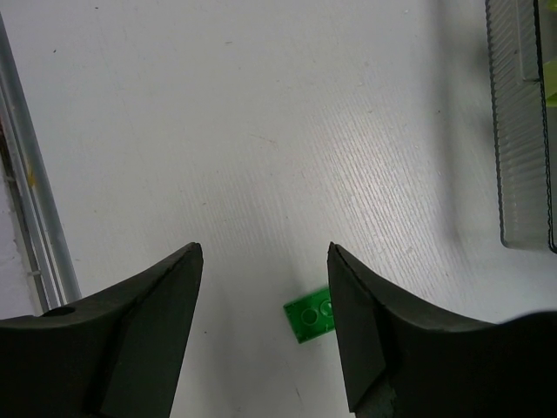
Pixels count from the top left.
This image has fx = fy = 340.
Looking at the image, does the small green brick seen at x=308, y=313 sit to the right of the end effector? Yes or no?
yes
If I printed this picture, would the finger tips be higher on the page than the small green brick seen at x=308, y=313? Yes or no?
yes
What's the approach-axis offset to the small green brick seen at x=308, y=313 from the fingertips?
28mm
